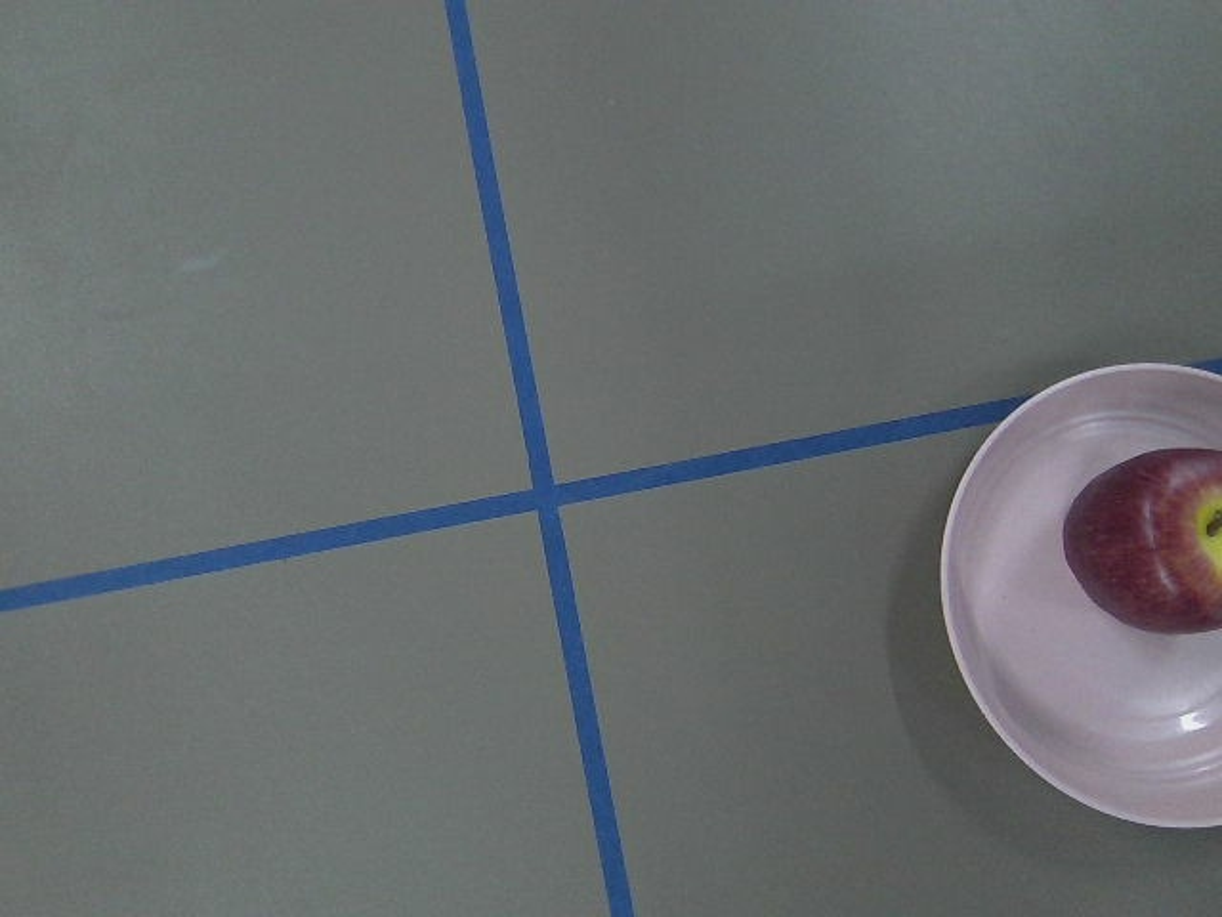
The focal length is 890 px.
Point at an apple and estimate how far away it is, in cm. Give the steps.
Pixel: (1142, 526)
Endpoints: (1142, 455), (1142, 627)
Span in the image = 627 - 455 = 172 px
Physical span ≈ 7.0 cm
Depth = focal length × physical span / span in the image = 890 × 7.0 / 172 = 36.2 cm
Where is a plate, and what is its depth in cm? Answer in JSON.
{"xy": [1110, 707], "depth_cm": 39.7}
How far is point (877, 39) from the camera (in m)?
0.443
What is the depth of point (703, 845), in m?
0.395
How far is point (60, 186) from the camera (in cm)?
43.0
